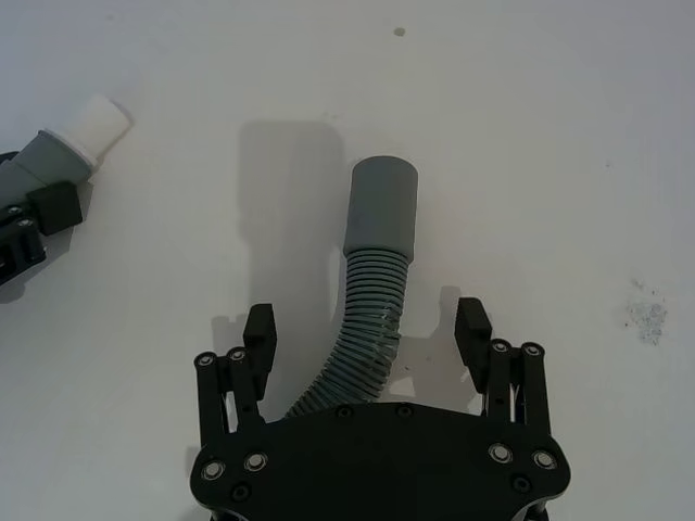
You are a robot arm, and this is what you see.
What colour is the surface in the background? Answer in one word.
White
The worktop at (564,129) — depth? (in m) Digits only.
0.210
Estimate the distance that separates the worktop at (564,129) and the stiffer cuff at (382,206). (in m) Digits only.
0.114
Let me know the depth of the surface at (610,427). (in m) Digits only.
0.177
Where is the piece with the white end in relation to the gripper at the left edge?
The piece with the white end is between the jaws of the gripper at the left edge.
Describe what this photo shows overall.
A black two-fingered gripper reaches in from the bottom of the view, with a grey ribbed hose ending in a smooth cuff lying beyond its open fingers. At the left edge, another black gripper holds a grey fitting with a white end. Everything is over a plain pale surface with a few marks on it.
